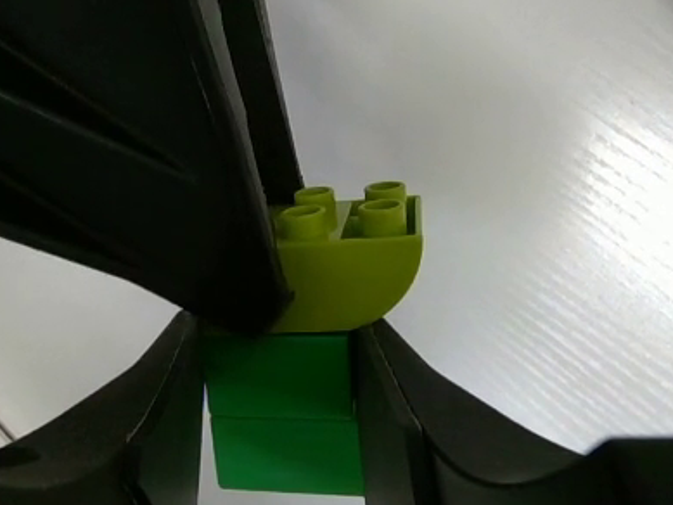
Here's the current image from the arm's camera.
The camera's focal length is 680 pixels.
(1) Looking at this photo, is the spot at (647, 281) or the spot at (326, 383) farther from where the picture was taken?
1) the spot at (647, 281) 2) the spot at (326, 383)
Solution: 1
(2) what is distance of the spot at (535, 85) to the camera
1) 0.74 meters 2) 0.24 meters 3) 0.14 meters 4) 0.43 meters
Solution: 2
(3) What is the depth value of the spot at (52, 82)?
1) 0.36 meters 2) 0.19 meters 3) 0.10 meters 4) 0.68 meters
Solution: 3
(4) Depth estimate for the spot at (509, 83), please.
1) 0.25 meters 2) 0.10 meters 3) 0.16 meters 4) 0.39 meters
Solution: 1
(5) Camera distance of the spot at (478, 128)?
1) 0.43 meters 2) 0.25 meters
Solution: 2
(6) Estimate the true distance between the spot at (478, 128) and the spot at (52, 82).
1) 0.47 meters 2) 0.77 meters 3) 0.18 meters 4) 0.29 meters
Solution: 3
